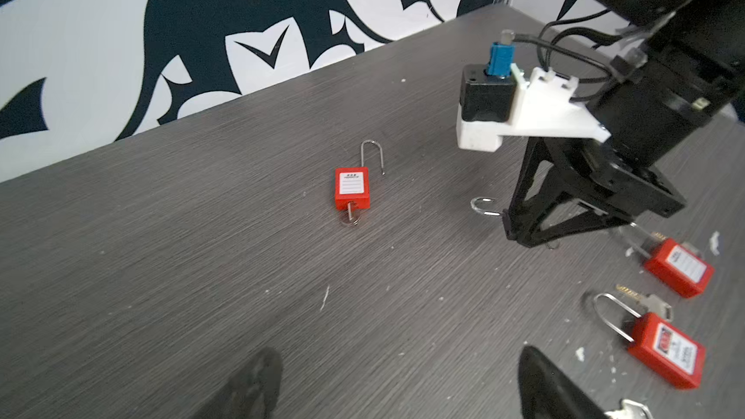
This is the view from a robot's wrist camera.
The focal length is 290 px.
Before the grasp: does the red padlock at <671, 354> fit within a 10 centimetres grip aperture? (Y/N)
Y
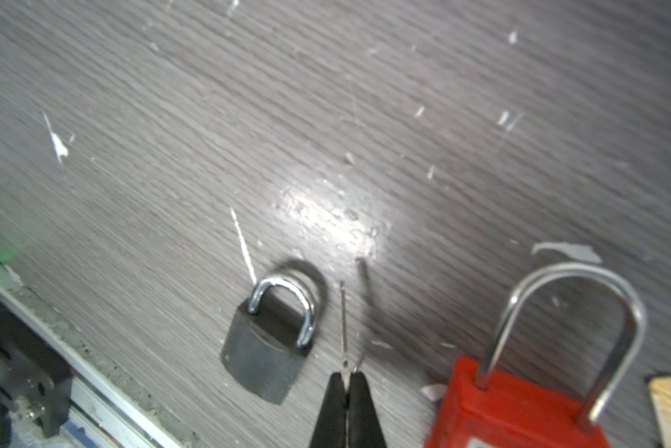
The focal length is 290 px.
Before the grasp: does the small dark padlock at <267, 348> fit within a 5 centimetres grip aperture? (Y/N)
Y
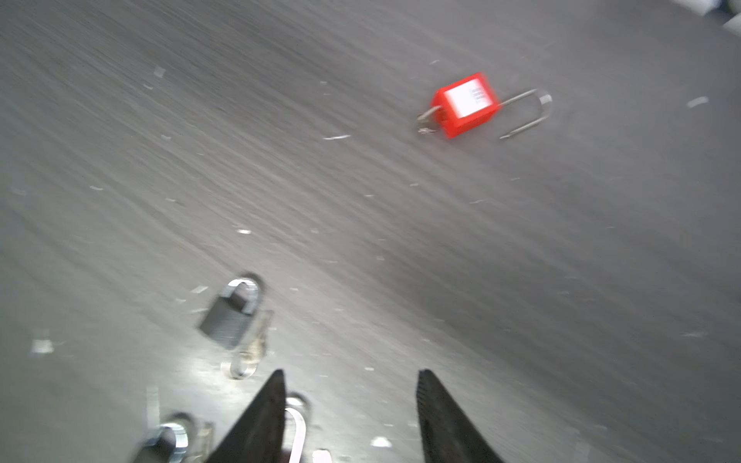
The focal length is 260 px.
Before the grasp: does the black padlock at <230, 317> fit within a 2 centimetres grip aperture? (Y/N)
N
